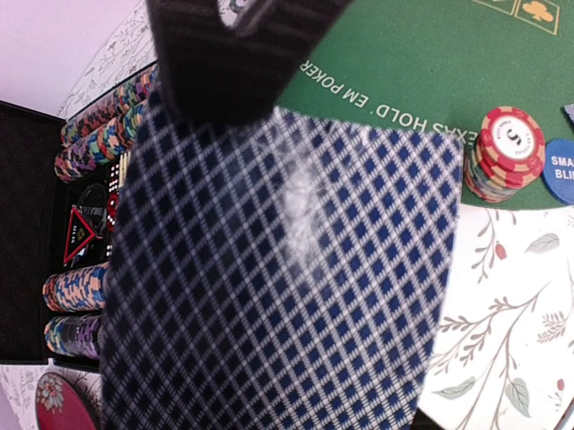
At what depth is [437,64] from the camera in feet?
0.660

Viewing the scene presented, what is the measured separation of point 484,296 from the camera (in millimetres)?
155

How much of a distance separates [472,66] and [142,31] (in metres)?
0.432

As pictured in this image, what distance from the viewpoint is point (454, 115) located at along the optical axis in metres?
0.188

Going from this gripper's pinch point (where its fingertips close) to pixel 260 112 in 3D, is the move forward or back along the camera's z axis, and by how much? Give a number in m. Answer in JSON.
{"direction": "back", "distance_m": 0.042}

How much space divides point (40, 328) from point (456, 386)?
0.366m

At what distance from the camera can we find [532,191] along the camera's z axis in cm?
15.7

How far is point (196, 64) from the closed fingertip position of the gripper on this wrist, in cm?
9.1

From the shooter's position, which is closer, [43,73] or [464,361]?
[464,361]

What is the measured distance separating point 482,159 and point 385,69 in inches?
4.55

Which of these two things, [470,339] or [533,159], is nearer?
[533,159]

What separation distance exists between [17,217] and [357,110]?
352 millimetres

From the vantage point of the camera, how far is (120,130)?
0.804ft

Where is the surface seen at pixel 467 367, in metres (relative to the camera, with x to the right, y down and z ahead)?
(0.112, 0.096, 0.147)

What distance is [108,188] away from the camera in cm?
26.1

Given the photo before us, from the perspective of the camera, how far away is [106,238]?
0.817ft

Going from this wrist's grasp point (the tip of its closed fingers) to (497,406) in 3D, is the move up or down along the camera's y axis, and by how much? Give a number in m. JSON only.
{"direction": "down", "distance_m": 0.070}

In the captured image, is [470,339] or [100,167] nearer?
[470,339]

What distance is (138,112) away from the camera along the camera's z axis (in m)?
0.241

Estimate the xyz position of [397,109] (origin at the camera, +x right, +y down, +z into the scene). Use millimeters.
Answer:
(82, -73, 204)

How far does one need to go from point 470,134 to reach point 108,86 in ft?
1.413

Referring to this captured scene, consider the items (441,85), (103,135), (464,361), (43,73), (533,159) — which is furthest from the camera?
(43,73)

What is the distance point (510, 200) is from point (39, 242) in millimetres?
425

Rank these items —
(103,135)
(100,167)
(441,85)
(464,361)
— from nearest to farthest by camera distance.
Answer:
1. (464,361)
2. (441,85)
3. (103,135)
4. (100,167)

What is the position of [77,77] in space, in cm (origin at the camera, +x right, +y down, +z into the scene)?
(-35.4, -22.8, 40.7)

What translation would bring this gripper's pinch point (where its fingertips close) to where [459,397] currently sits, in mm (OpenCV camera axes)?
(107, 63, 49)

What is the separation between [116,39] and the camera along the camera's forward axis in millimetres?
398
